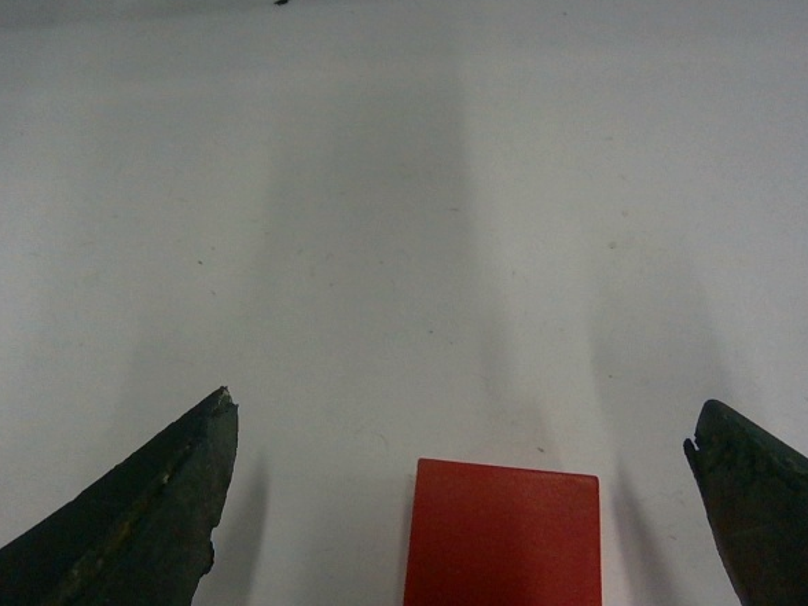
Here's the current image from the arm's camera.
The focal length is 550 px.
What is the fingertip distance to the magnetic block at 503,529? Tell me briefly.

The magnetic block at 503,529 lies roughly 2 centimeters from the fingertips.

